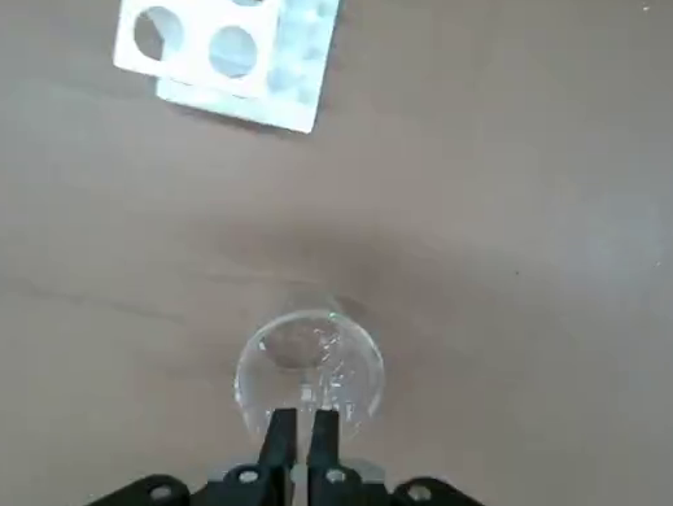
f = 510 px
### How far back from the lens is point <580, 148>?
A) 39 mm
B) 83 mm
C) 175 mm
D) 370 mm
D

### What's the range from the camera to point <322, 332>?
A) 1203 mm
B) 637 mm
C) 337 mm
C

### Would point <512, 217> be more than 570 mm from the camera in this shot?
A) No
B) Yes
A

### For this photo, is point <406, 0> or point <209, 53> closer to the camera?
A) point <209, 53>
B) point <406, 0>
A

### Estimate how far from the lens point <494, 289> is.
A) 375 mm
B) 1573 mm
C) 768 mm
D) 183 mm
A

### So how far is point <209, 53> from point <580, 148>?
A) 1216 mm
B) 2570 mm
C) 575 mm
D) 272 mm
D

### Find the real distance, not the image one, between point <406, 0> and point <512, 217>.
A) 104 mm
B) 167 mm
B

